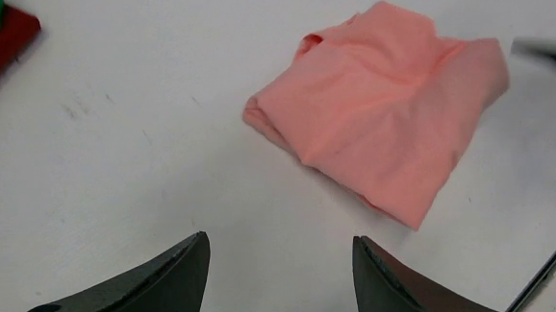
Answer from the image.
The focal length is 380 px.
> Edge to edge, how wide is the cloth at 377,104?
21.7 centimeters.
